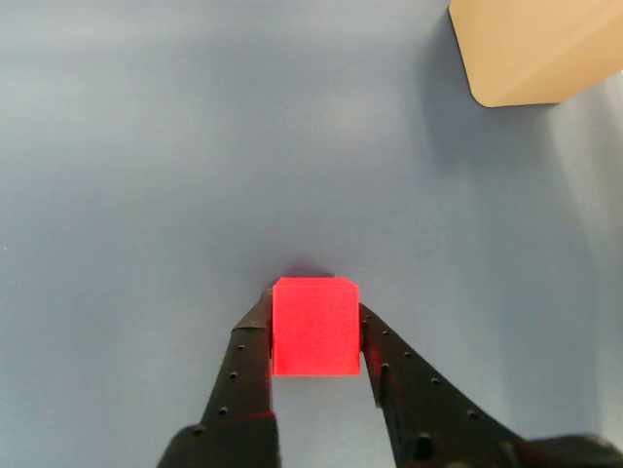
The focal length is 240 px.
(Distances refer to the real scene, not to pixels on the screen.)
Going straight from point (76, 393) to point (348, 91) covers 0.236 m.
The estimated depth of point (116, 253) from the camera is 0.134 m.
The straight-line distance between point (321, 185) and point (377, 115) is 0.056 m.
